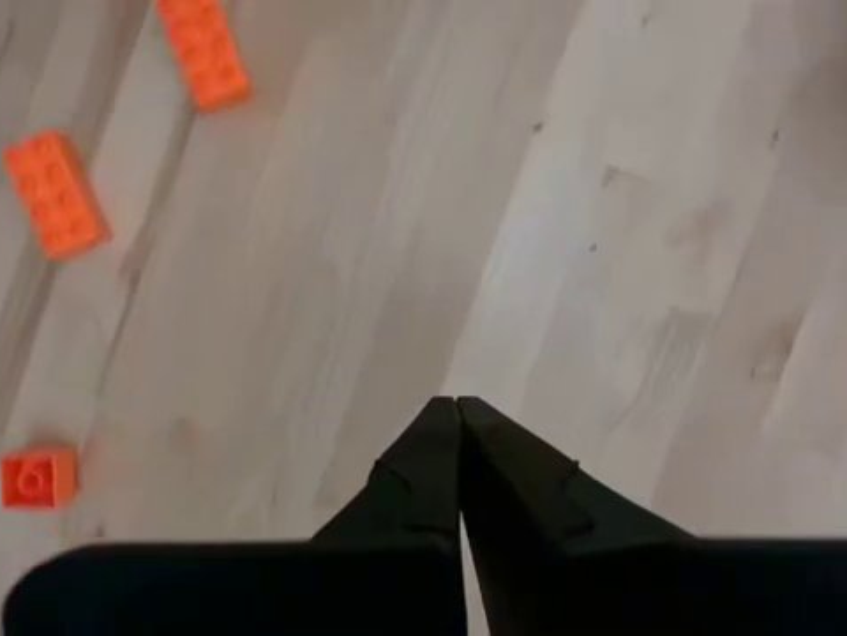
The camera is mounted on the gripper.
Say the depth of the small orange block at [41, 159]. The photo places the small orange block at [41, 159] at a depth of 12.3 inches.
Could you tell me how long the small orange block at [41, 159] is in the real world? The physical length of the small orange block at [41, 159] comes to roughly 2.6 inches.
